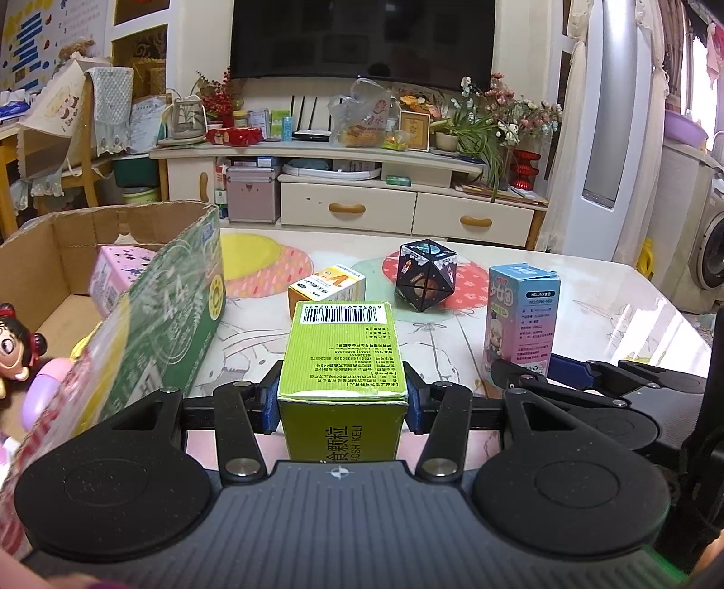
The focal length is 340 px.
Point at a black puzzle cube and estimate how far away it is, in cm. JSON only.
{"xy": [425, 274], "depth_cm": 30.2}
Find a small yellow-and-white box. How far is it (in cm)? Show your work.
Pixel: (326, 285)
Edges: (288, 297), (365, 278)
Size in pixels = √((365 - 288)² + (297 - 278)²) = 79 px
Real size ≈ 6.5 cm
Distance = focal length · real size / size in pixels = 340 · 6.5 / 79 = 28.0 cm
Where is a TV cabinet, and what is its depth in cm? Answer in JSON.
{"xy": [407, 204], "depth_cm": 124.2}
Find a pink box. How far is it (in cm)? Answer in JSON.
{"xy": [113, 276], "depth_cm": 18.4}
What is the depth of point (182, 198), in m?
1.27
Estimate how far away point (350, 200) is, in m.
1.24
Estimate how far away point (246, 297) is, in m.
0.32
